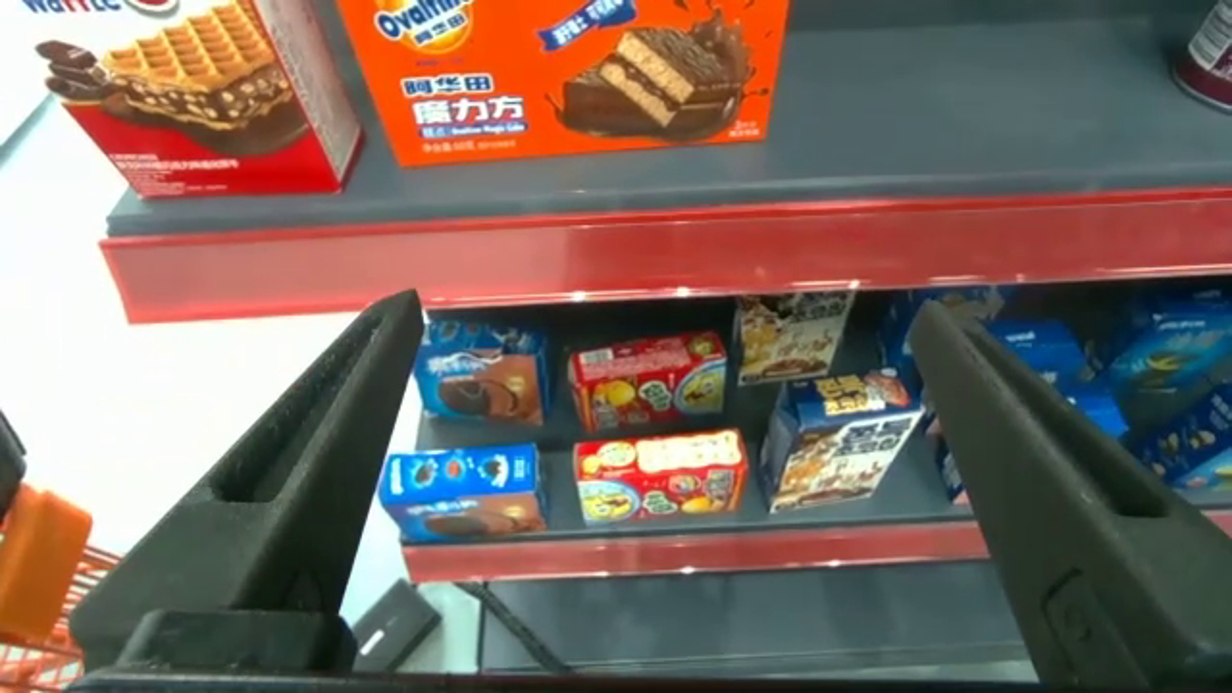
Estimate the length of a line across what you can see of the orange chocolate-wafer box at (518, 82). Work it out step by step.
Real size ≈ 17.3 cm
Edges: (368, 82), (776, 82)
Size in pixels = 776 - 368 = 408 px
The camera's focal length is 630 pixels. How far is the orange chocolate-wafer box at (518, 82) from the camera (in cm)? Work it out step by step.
Distance from the camera = focal length · real size / size in pixels = 630 · 17.3 / 408 = 26.7 cm
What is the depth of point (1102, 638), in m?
0.077
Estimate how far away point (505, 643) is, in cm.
93.8
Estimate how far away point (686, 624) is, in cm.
92.7
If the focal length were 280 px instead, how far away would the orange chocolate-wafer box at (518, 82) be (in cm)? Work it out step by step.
Distance from the camera = focal length · real size / size in pixels = 280 · 17.3 / 408 = 11.9 cm
